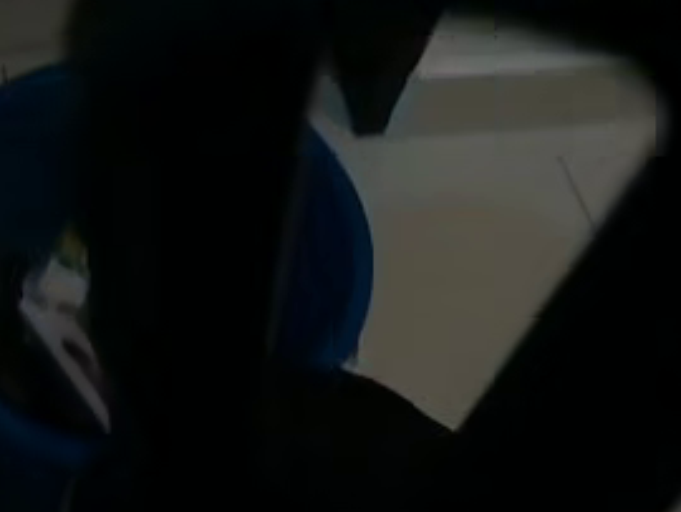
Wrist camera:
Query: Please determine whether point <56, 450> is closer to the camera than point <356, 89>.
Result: yep
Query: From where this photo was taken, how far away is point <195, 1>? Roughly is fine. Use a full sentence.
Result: From where the picture was taken, point <195, 1> is about 5 cm away.
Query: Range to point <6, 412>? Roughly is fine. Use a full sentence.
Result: From where the picture was taken, point <6, 412> is about 48 cm away.
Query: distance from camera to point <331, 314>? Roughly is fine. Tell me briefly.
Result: The distance between the lens and point <331, 314> is 58 cm.
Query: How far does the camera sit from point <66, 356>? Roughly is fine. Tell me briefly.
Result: The camera's distance to point <66, 356> comes out to 58 cm.
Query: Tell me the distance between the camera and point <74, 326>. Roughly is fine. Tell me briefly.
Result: The z-distance from the camera to point <74, 326> is 61 cm.
